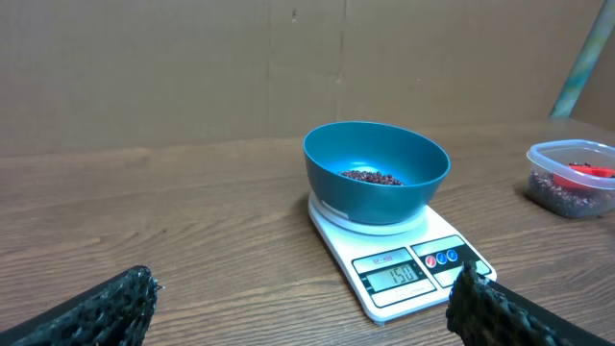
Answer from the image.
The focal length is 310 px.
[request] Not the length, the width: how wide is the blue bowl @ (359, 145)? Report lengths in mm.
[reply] 155 millimetres, roughly.
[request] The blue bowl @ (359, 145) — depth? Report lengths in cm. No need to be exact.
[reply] Somewhere near 44 centimetres.
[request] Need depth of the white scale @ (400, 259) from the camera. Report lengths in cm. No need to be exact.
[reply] The white scale @ (400, 259) sits about 32 centimetres away.
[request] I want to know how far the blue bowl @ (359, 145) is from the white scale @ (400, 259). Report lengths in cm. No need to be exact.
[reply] It comes to 17 centimetres.
